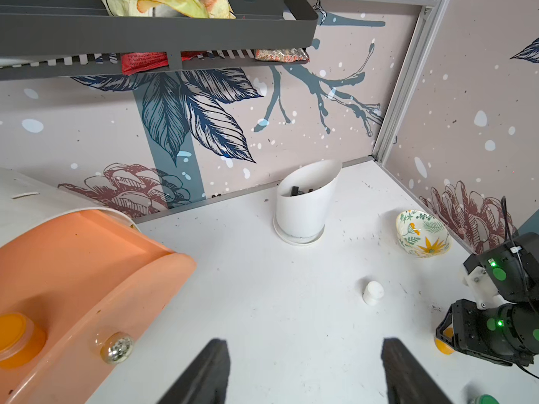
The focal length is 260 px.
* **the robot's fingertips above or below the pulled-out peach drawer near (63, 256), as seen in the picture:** below
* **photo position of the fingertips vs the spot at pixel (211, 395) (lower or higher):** higher
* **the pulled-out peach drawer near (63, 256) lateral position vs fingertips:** 27.2 cm to the left
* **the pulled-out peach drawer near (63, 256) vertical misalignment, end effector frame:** 9.2 cm down
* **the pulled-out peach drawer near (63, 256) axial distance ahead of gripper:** 16.9 cm
